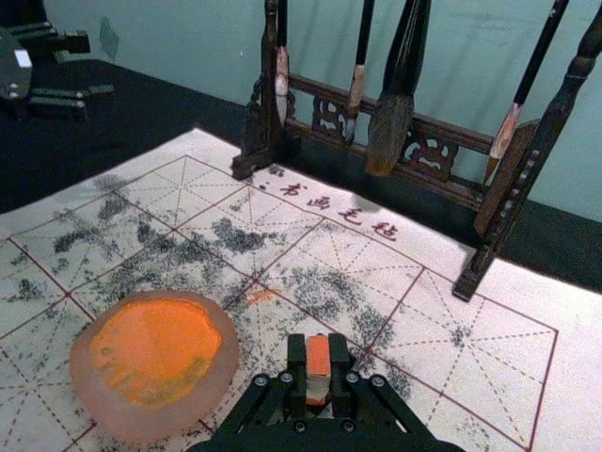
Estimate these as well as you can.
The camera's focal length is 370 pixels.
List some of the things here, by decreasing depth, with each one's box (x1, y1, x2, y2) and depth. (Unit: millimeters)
1. calligraphy brush: [275, 0, 289, 125], 347 mm
2. dark wooden brush stand: [231, 0, 602, 301], 300 mm
3. calligraphy brush: [345, 0, 374, 144], 294 mm
4. calligraphy brush: [366, 0, 431, 176], 276 mm
5. calligraphy brush: [483, 0, 569, 186], 244 mm
6. white calligraphy felt mat: [0, 130, 602, 451], 240 mm
7. round dish with orange paint: [71, 291, 239, 442], 220 mm

